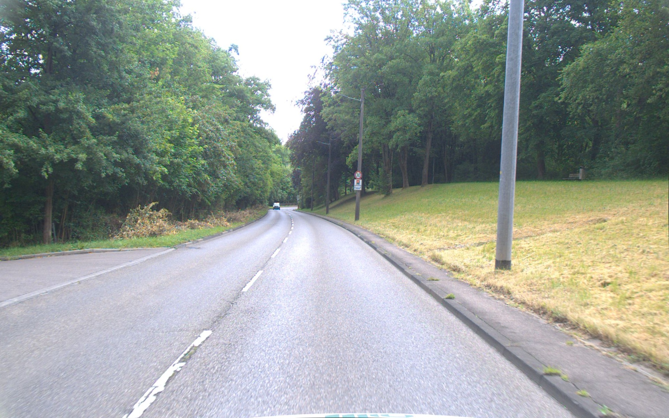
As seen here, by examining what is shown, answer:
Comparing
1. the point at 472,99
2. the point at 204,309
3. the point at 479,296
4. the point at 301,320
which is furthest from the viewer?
the point at 472,99

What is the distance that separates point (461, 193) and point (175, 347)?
35.4 meters

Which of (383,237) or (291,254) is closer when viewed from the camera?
(291,254)

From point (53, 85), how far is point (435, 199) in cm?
2791

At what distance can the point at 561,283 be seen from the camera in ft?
30.2

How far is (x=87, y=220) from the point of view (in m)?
22.7

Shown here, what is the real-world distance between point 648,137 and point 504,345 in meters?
29.1

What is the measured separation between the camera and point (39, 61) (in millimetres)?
18966

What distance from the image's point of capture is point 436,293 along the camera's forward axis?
9.57m

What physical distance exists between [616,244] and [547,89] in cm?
3117

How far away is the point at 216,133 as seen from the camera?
31792 mm

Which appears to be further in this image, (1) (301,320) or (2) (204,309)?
(2) (204,309)

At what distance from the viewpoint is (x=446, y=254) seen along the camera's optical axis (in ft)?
48.5

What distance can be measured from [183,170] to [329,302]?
19886 millimetres

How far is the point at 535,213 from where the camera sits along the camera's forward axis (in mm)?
21809

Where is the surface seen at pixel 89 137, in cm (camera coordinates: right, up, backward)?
(-781, 203, -1750)

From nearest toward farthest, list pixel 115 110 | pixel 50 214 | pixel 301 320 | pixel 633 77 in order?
pixel 301 320
pixel 115 110
pixel 50 214
pixel 633 77

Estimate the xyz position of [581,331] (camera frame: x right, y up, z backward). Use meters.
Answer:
(2.91, -1.44, -6.78)

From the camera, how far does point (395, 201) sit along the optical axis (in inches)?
2071

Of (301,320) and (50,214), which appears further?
(50,214)

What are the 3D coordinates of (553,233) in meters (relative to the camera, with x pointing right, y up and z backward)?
(6.25, -0.79, -16.50)

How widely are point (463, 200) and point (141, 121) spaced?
20931 millimetres

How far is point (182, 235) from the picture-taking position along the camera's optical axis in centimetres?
2223
